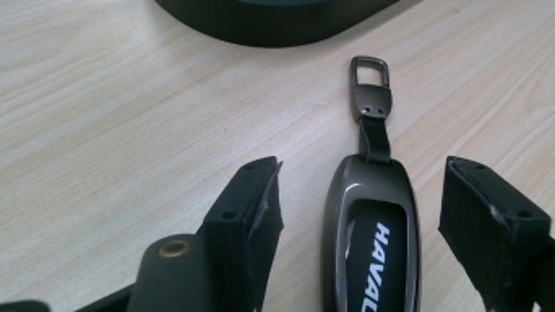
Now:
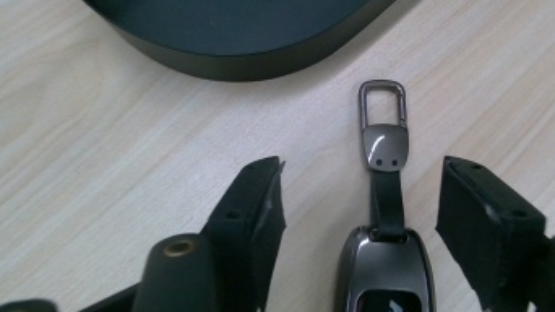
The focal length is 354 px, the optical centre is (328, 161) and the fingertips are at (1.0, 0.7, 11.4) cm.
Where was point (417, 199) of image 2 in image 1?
[400, 149]
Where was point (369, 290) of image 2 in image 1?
[358, 199]
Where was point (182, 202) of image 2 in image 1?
[186, 130]
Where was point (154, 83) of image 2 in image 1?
[178, 38]
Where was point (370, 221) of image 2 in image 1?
[360, 150]
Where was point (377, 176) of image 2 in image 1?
[365, 121]
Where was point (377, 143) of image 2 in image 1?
[365, 96]
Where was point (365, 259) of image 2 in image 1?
[356, 176]
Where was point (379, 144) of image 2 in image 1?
[367, 97]
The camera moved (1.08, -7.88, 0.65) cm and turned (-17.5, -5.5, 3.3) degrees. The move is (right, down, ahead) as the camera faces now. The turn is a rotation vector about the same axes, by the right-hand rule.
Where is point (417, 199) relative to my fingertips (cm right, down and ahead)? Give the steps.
Same point in image 1: (400, 149)
Lens distortion: small
With the camera's turn undone = (400, 149) rotated by (17.5, 5.5, -3.3) degrees = (438, 29)
Shift in y = 29 − 199 = -170 px
Pixels from centre = 29 − 161 = -132 px
Depth = (focal length × move down − pixels from centre × move ahead) / shift = (354 × (-7.88) − (-132) × 0.65) / (-170) = (-2789.52 − (-85.8)) / (-170) = -2703.72 / (-170) = 15.9 cm
Right of the camera = (x − centre x) × depth / focal length = (417 − 328) × 15.9 / 354 = 4.0 cm
Down from the camera = (y − centre y) × depth / focal length = (199 − 161) × 15.9 / 354 = 1.7 cm
Offset = (right, down, depth) − fingertips = (4.0, 1.7, 15.9) − (1.0, 0.7, 11.4) = (3.0, 1.0, 4.5) cm
If I closed now, would that point be between the fingertips? no
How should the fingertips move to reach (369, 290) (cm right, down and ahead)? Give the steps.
Same point in image 1: (358, 199)
Lens distortion: small
With the camera's turn undone = (358, 199) rotated by (17.5, 5.5, -3.3) degrees = (393, 87)
Shift in y = 87 − 290 = -203 px
Pixels from centre = 87 − 161 = -74 px
Depth = (focal length × move down − pixels from centre × move ahead) / shift = (354 × (-7.88) − (-74) × 0.65) / (-203) = (-2789.52 − (-48.1)) / (-203) = -2741.42 / (-203) = 13.5 cm
Right of the camera = (x − centre x) × depth / focal length = (369 − 328) × 13.5 / 354 = 1.6 cm
Down from the camera = (y − centre y) × depth / focal length = (290 − 161) × 13.5 / 354 = 4.9 cm
Offset = (right, down, depth) − fingertips = (1.6, 4.9, 13.5) − (1.0, 0.7, 11.4) = (0.6, 4.2, 2.1) cm
If I closed now, would that point be between the fingertips? no
